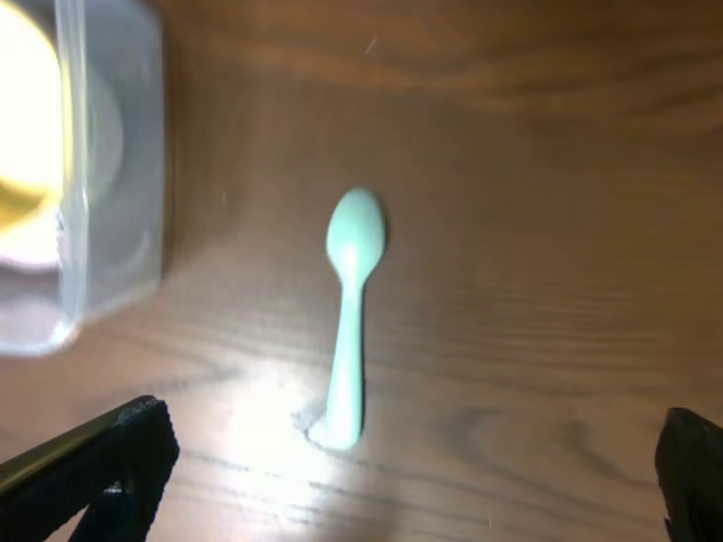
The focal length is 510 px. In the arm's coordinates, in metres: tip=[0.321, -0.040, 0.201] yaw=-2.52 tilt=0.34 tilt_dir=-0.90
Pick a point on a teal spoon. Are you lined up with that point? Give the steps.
Teal spoon: pixel (355, 239)
Where the gripper would land: (415, 286)
Error right in the picture ≈ -0.035 m
Error up in the picture ≈ 0.029 m
Picture right, in the arm's axes = (cos(yaw), sin(yaw)) = (cos(-2.52), sin(-2.52)) = (-0.813, -0.582)
Picture up, in the arm's axes = (-sin(yaw), cos(yaw)) = (0.582, -0.813)
Move = error right · picture right + error up · picture up = -0.035 · (-0.813, -0.582) + 0.029 · (0.582, -0.813) = (0.045, -0.003) m
New position = tip + move = (0.321, -0.040) + (0.045, -0.003) = (0.366, -0.043) m
Length of the move = √(0.045² + (-0.003)²) = 0.045 m
Lined up (within 0.02 m)? 0.045 ≥ 0.02, so no
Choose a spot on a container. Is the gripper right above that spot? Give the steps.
Container: pixel (0, 236)
Where the gripper would land: (415, 286)
Error right in the picture ≈ -0.205 m
Error up in the picture ≈ 0.031 m
Picture right, in the arm's axes = (cos(yaw), sin(yaw)) = (cos(-2.52), sin(-2.52)) = (-0.813, -0.582)
Picture up, in the arm's axes = (-sin(yaw), cos(yaw)) = (0.582, -0.813)
Move = error right · picture right + error up · picture up = -0.205 · (-0.813, -0.582) + 0.031 · (0.582, -0.813) = (0.185, 0.094) m
New position = tip + move = (0.321, -0.040) + (0.185, 0.094) = (0.506, 0.054) m
Length of the move = √(0.185² + 0.094²) = 0.208 m
Lined up (within 0.02 m)? 0.208 ≥ 0.02, so no
